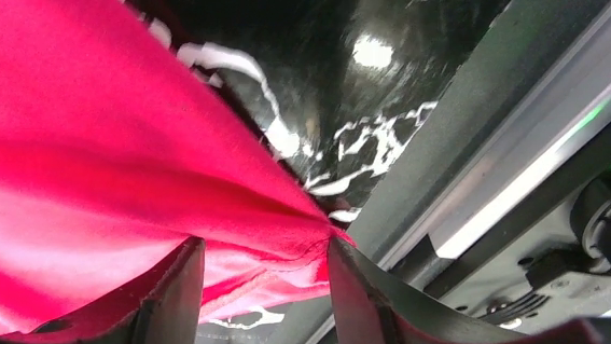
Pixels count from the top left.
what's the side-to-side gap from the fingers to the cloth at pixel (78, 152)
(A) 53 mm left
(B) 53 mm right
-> (A)
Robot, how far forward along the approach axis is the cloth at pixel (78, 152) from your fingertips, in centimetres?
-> 0.5 cm
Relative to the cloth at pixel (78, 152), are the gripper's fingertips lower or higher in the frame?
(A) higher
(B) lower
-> (B)
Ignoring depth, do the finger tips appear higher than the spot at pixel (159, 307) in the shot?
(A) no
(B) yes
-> (B)
